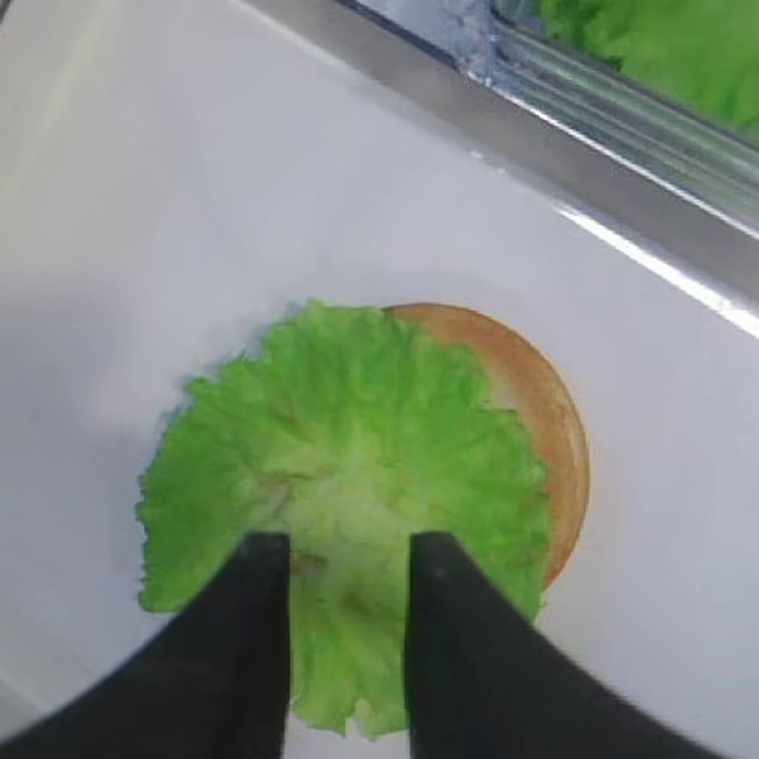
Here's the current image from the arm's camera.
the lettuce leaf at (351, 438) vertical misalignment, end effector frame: 0.03 m down
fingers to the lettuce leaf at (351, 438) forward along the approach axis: 0.13 m
